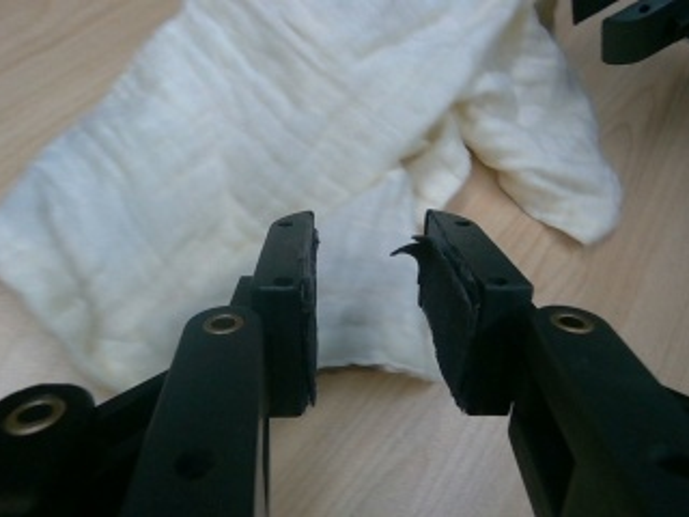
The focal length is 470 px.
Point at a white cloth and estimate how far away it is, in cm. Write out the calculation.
Pixel: (289, 106)
Edge pixels: (6, 201), (614, 176)
Apparent size = √((614 - 6)² + (201 - 176)²) = 609 px
Physical size ≈ 23.8 cm
Distance from the camera = focal length · physical size / apparent size = 470 · 23.8 / 609 = 18.4 cm
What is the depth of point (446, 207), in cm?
19.2
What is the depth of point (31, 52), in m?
0.190
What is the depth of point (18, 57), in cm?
18.8
